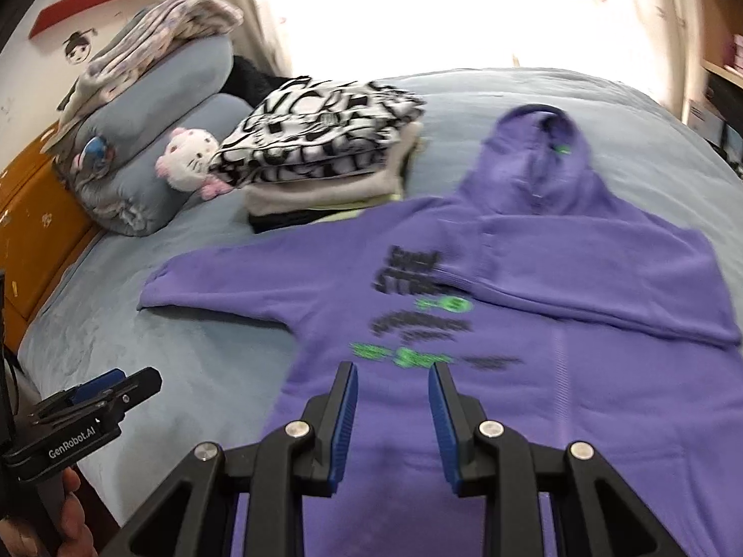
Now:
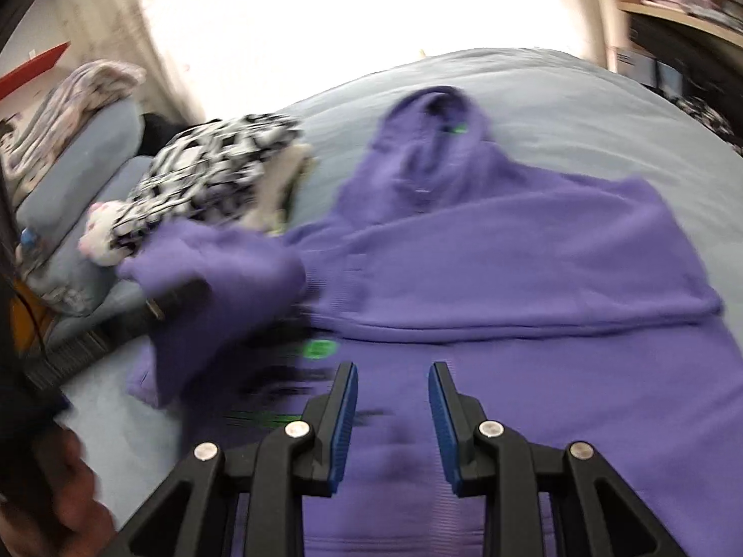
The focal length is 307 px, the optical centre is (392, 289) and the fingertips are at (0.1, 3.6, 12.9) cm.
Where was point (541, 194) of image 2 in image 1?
[628, 224]
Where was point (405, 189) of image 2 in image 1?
[525, 190]
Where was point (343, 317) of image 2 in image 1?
[481, 282]
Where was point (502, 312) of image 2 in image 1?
[599, 304]
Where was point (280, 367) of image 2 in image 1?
[416, 313]
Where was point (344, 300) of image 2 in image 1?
[482, 269]
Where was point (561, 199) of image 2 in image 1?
[642, 232]
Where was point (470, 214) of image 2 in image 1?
[578, 226]
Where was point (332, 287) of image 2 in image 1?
[470, 255]
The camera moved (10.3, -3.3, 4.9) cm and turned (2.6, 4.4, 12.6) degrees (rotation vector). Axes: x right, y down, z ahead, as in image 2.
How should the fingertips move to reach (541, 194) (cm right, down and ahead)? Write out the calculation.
Same point in image 1: (628, 224)
Lens distortion: too large to triangulate
Depth by eye ≈ 27.6 cm
Right of the camera ≈ 15.2 cm
Down from the camera ≈ -9.7 cm
From the fingertips = (right, down, depth) - fingertips = (15.2, -9.7, 27.6) - (0.1, 3.6, 12.9) = (15.1, -13.3, 14.7) cm
Between the fingers? no
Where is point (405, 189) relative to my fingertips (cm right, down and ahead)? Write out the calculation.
Same point in image 1: (525, 190)
Lens distortion: too large to triangulate
Depth by eye ≈ 33.4 cm
Right of the camera ≈ 1.5 cm
Down from the camera ≈ -11.3 cm
From the fingertips = (right, down, depth) - fingertips = (1.5, -11.3, 33.4) - (0.1, 3.6, 12.9) = (1.4, -14.9, 20.5) cm
Between the fingers? no
